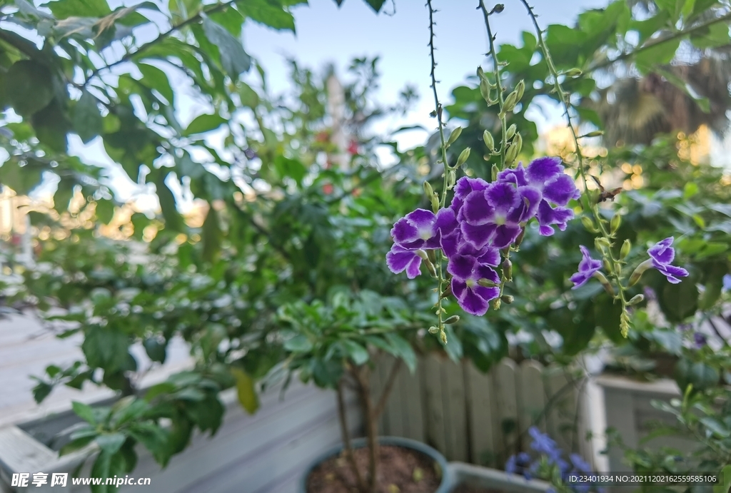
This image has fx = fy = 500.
From the image, the width of the purple flower @ (475, 290) is estimated at 18 millimeters.
The maximum extent of the purple flower cluster @ (484, 225) is roughly 80 millimeters.
The purple flower cluster @ (484, 225) has a depth from the camera of 197 millimeters.
Looking through the camera, the purple flower @ (475, 290) is about 208 millimeters away.
